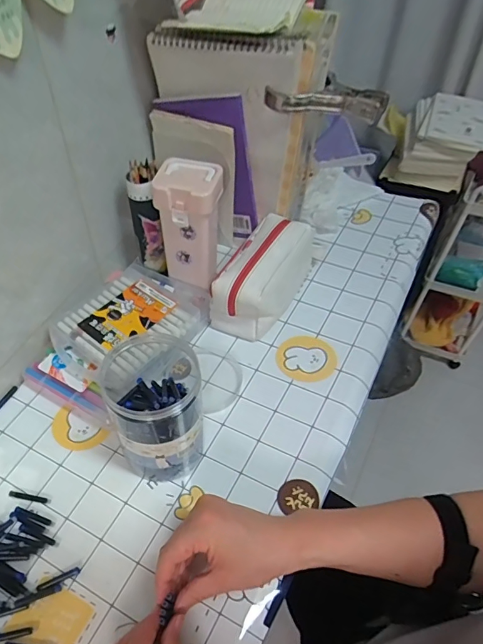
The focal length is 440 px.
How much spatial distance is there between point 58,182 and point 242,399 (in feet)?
1.17

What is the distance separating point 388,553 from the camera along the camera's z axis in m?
0.38

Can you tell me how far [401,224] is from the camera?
0.86 metres

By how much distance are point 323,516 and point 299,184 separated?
0.52 metres

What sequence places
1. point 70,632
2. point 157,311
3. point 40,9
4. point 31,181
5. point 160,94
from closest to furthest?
point 70,632 < point 40,9 < point 31,181 < point 157,311 < point 160,94

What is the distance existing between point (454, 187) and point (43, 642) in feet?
4.61

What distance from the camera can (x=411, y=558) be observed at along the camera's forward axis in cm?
38.4

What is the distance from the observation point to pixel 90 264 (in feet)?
2.13

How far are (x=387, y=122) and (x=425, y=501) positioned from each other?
1.34 m

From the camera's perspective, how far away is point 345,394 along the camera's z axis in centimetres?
59.8

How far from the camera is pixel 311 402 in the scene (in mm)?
580

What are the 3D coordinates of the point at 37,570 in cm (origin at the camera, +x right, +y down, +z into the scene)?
(-21.6, 26.3, 39.7)

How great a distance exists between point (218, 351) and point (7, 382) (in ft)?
0.97

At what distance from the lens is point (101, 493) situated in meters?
0.47

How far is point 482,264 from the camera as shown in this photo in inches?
60.15

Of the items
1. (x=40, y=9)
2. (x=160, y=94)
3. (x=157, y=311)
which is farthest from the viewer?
(x=160, y=94)

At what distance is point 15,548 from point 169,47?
25.09 inches

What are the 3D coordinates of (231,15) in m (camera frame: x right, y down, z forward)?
(-0.023, -0.361, 0.624)

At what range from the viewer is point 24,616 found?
1.195 ft

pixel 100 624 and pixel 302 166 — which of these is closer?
pixel 100 624

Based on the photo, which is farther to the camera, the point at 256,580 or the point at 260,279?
the point at 260,279

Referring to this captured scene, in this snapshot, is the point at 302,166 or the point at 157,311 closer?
the point at 157,311

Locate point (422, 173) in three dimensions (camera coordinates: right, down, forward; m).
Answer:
(0.453, -0.361, 1.344)
